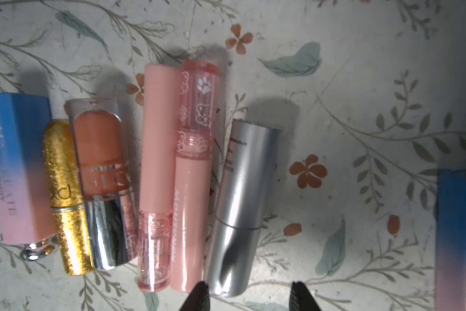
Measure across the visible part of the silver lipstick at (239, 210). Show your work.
Actual size: about 2.2 cm
Edges: (215, 205), (262, 215)
Size in the image = sqrt((262 - 215)^2 + (215 - 205)^2) = 48 px
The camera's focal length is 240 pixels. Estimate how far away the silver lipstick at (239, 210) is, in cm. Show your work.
Distance from the camera = focal length * actual size / size in the image = 240 * 2.2 / 48 = 11.0 cm
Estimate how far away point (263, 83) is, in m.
0.11
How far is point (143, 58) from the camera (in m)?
0.12
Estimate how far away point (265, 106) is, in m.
0.12
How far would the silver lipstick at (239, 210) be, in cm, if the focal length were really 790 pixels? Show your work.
Distance from the camera = focal length * actual size / size in the image = 790 * 2.2 / 48 = 36.2 cm
